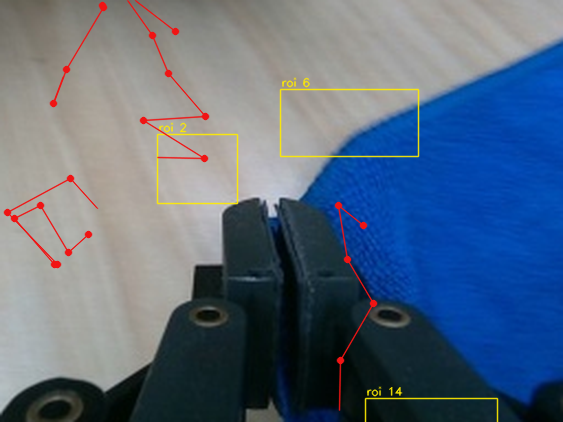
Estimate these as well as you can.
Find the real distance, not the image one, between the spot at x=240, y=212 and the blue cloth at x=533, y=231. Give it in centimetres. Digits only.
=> 7.9
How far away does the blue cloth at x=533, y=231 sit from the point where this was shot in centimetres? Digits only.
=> 12.9
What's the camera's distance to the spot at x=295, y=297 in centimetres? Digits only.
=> 8.1
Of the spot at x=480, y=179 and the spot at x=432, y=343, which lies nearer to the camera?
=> spot at x=432, y=343
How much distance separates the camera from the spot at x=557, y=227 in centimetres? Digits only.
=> 13.0
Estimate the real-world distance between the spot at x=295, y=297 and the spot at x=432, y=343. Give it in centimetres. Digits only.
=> 2.3
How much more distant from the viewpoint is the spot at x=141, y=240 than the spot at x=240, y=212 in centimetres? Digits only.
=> 3.1
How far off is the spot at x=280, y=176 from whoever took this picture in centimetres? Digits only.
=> 13.7
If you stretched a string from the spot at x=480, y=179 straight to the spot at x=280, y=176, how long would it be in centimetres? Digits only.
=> 5.4
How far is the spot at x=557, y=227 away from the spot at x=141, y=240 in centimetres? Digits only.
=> 10.8
